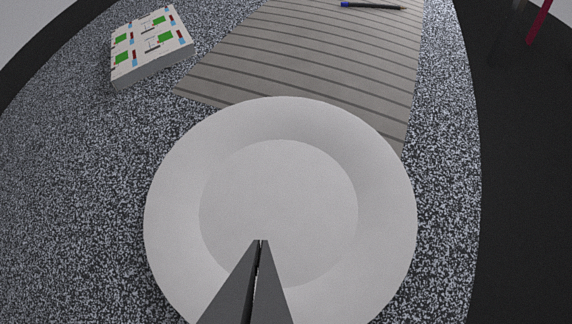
Distance from the plate at (289,199) to the pen at (372,5)? Answer in a sentence. Answer: They're about 43.1 cm apart.
closer one? the book at (148,46) / the pen at (372,5)
Tell me briefly. Answer: Going with the book.
Distance to the surface at (111,90) exceeds distance to the surface at (164,311) by how much? Answer in a sentence. Answer: It's 15.8 cm deeper.
depth of the plate at (289,199)
Tell me briefly. Answer: Roughly 24.3 cm.
the depth at the surface at (296,278)? Tell me briefly. Answer: Somewhere near 20.5 cm.
Distance of the surface at (112,89) from the lens? Answer in a sentence. Answer: It's roughly 35.3 cm from the lens.
Give me the depth of the surface at (517,120). Tell me briefly. Answer: Approximately 112.5 cm.
